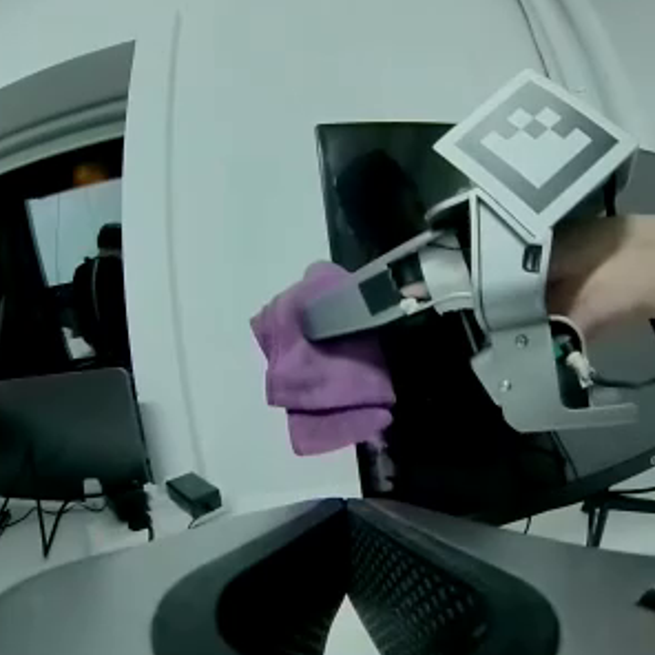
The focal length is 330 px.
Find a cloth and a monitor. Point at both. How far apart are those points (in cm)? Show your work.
Cloth: pixel (324, 355), depth ≈ 20.3 cm
Monitor: pixel (468, 434), depth ≈ 25.0 cm
Difference in the image plane ≈ 12.7 cm
Depth difference = 25.0 − 20.3 = 4.7 cm
Straight-line distance = √(difference in the image plane² + depth difference²) = √(12.7² + 4.7²) = 13.5 cm
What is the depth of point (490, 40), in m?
0.723
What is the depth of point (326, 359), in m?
0.202
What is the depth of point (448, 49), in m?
0.706
